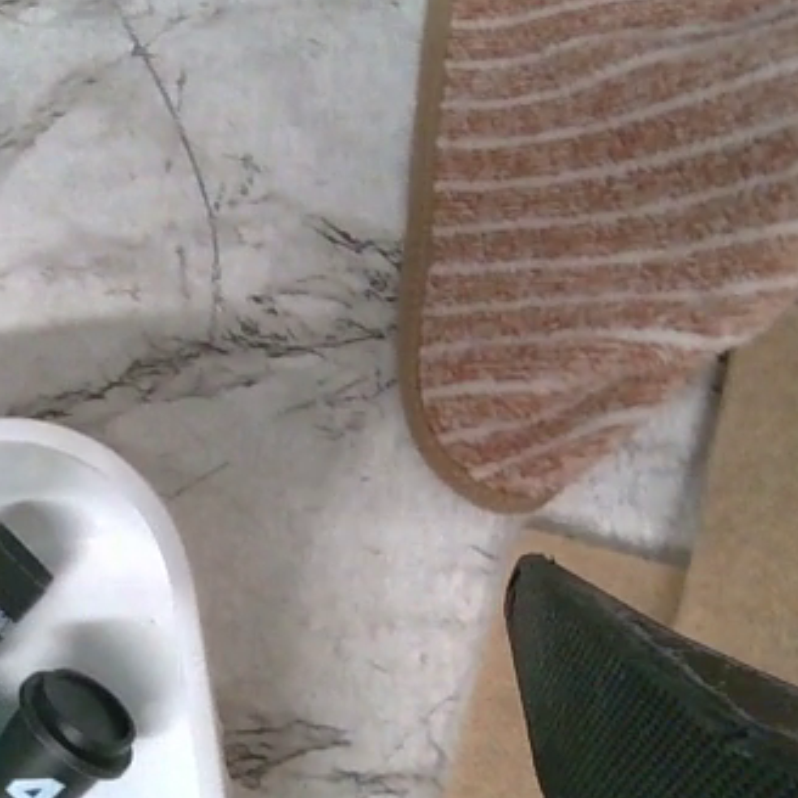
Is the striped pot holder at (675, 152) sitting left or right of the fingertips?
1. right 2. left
1. right
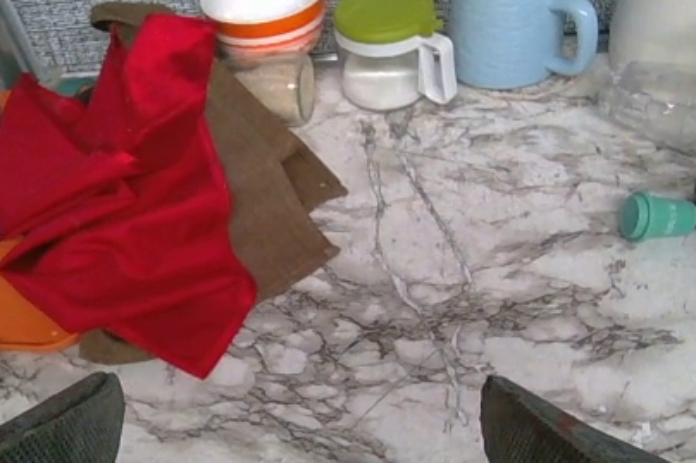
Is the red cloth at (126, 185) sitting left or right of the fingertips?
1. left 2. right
1. left
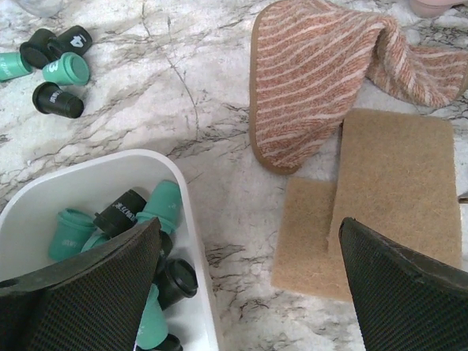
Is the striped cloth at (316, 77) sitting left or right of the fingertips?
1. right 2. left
1. right
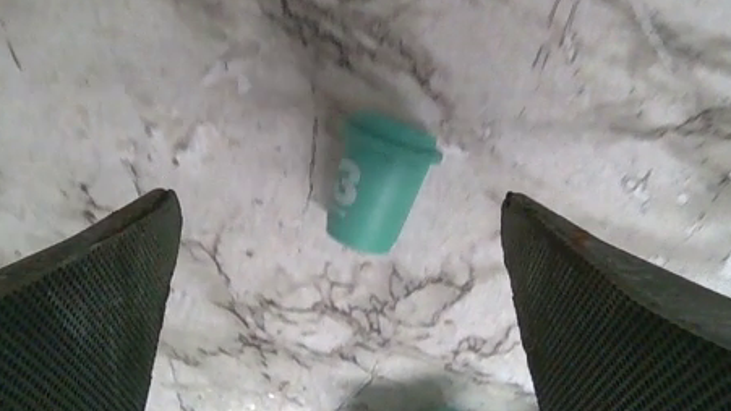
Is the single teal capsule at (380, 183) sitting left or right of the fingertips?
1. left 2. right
2. right
